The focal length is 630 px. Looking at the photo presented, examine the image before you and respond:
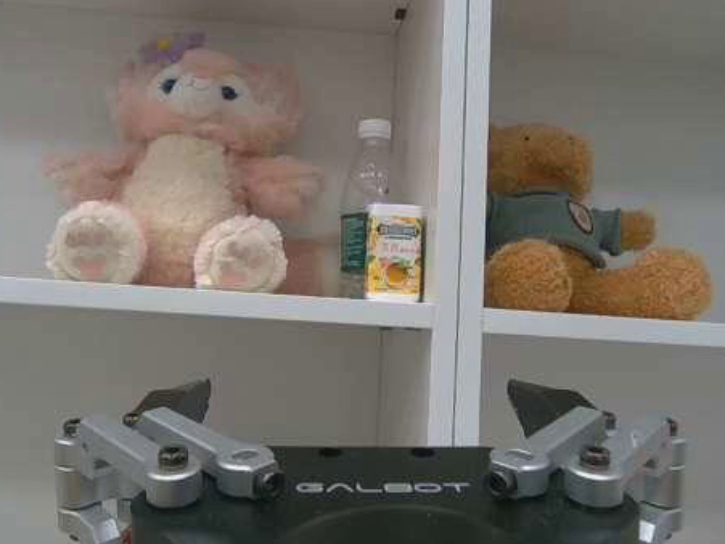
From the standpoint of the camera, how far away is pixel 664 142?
2.542 ft

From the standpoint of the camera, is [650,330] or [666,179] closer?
[650,330]

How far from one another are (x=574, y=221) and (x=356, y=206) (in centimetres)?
21.4

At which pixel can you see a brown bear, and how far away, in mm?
(571, 235), 608 mm

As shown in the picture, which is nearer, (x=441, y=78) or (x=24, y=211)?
(x=441, y=78)

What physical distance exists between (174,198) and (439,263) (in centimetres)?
23.8

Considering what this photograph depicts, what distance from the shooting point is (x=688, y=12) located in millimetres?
658

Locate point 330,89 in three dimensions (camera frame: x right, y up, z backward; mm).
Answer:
(-37, 211, -717)

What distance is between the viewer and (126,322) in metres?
0.666

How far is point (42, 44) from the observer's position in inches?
26.63

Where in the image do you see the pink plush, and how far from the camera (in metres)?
[185, 179], 0.550 metres

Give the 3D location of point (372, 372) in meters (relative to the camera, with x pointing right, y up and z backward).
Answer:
(0.010, -0.110, -0.698)

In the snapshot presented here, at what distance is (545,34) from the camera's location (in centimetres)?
71.7

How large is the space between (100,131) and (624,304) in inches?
22.18

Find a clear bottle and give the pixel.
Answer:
(367, 197)

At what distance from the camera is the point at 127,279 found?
1.563 feet

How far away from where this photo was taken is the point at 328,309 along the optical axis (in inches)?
18.02

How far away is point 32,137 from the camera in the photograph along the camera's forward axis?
66.8 centimetres

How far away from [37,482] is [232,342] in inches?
9.67

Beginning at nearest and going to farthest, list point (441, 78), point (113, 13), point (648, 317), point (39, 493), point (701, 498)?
point (441, 78) < point (648, 317) < point (39, 493) < point (113, 13) < point (701, 498)
